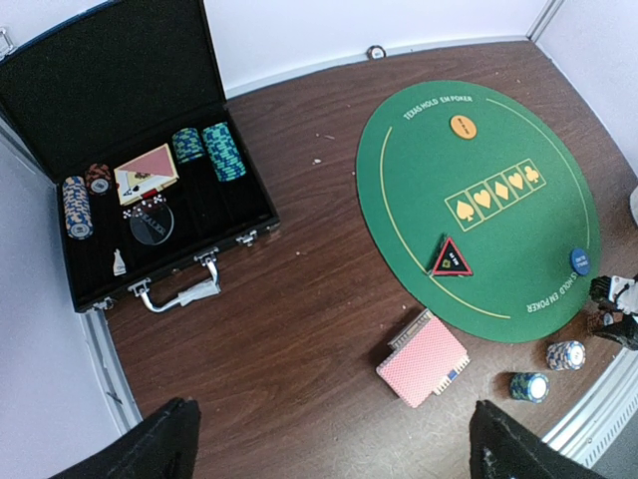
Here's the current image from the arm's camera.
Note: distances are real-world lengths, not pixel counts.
How far is it from point (341, 283) over to point (121, 52)?
41.3 cm
Quick one: depth of point (341, 283)?
42.2 cm
How far away from the viewer does point (275, 180) sit?
45.9 cm
distance from camera to point (251, 198)?
42.1 cm
I'd like the distance from the camera to point (269, 227).
41.4 cm
how far past point (121, 52) is point (522, 335), depth-wise
10.7 cm
What's the camera's distance to point (578, 347)?
37.2 cm
